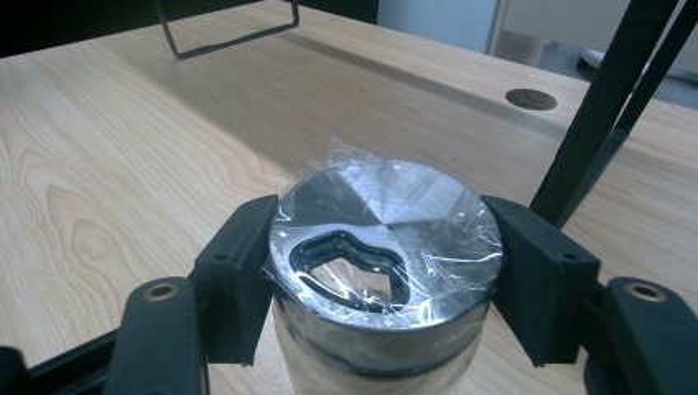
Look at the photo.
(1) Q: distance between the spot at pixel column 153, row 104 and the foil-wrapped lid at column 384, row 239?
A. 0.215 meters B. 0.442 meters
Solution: B
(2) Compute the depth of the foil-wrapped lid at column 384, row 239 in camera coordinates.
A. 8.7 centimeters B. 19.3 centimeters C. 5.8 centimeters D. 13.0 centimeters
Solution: A
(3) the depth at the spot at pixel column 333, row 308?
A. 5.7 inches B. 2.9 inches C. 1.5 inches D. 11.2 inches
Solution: B
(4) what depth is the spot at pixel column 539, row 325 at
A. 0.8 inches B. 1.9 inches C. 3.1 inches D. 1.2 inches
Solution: C
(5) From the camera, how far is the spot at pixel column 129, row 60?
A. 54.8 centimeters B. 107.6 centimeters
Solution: A
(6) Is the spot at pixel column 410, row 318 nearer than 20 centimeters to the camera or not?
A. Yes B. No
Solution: A
